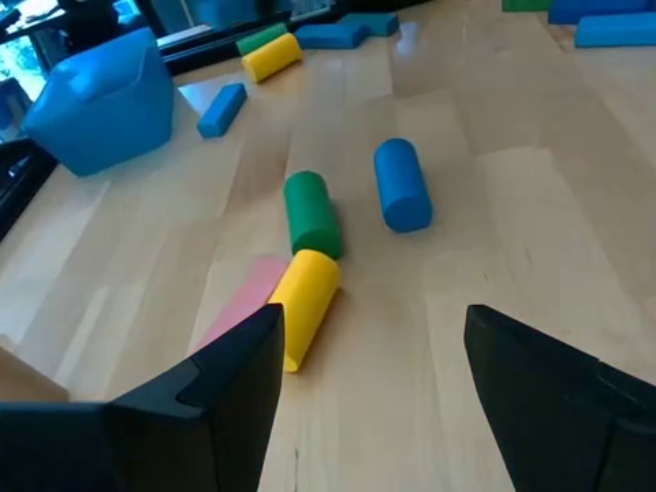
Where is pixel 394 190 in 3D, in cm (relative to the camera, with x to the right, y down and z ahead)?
(3.9, -3.2, 26.2)

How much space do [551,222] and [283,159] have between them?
21.2 centimetres

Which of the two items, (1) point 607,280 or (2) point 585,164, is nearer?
(1) point 607,280

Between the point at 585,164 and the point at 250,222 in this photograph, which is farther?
the point at 250,222

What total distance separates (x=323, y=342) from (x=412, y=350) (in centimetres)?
4.8

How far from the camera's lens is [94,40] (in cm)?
247.0

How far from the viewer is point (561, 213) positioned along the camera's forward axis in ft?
0.832

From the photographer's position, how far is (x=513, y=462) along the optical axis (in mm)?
83

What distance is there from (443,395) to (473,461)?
0.030 meters

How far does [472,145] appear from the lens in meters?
0.316

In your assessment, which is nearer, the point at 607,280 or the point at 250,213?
the point at 607,280

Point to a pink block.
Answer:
[241,304]

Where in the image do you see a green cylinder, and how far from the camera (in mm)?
(309, 211), 271 mm

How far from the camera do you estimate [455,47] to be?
42.1cm

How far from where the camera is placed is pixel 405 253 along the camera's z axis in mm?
266

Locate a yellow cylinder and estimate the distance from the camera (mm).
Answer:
(308, 304), 231 mm

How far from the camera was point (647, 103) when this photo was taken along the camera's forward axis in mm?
296

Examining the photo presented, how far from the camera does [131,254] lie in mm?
342

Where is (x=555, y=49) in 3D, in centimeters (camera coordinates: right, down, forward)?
(18.9, -16.3, 36.9)

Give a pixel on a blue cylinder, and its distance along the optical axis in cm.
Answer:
(402,185), 26.3 cm

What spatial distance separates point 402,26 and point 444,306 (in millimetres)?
369
